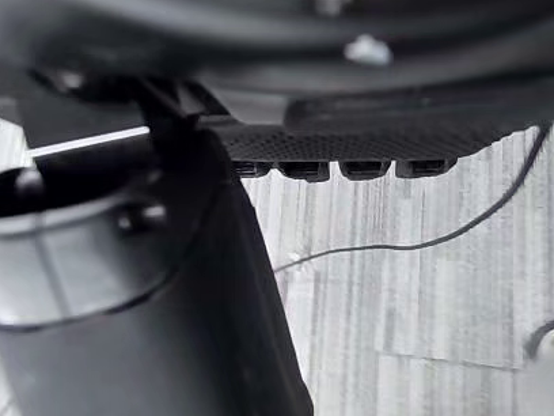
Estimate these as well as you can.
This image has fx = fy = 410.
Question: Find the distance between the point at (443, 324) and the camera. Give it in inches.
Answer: 24.2in

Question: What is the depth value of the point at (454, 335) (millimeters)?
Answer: 601mm

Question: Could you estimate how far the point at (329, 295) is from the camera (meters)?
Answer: 0.748m

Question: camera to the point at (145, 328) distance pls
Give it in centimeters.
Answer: 4.7cm

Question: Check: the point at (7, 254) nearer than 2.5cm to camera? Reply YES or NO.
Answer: NO

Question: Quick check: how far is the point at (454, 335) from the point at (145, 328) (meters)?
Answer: 0.650m

